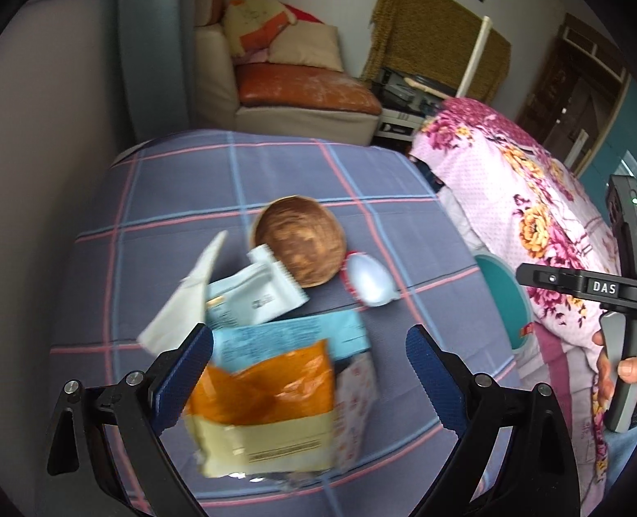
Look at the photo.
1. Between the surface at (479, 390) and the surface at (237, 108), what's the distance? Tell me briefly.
About 1044 mm, straight-line.
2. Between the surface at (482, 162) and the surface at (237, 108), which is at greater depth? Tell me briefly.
The surface at (237, 108) sits farther back.
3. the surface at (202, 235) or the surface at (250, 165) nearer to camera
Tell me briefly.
The surface at (202, 235) is the nearer one.
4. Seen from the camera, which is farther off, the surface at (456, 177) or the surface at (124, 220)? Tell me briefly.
the surface at (456, 177)
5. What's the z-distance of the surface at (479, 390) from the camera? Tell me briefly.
Approximately 61 mm.
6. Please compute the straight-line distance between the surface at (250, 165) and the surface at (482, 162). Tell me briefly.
I'd say 596 mm.
